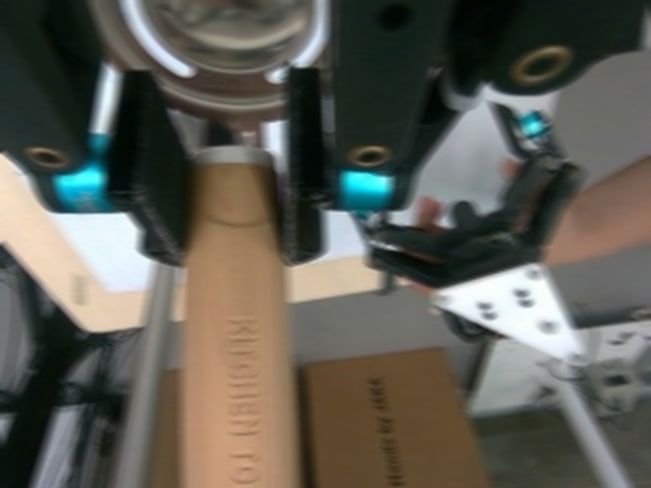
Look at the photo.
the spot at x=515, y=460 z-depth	88 inches.
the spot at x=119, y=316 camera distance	24 inches.
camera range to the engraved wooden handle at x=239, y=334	3 inches.
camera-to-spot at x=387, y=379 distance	74 inches.
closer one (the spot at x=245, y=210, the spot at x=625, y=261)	The spot at x=245, y=210.
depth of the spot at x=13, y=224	18 inches.
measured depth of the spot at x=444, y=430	67 inches.
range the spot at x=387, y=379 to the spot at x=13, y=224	65 inches.
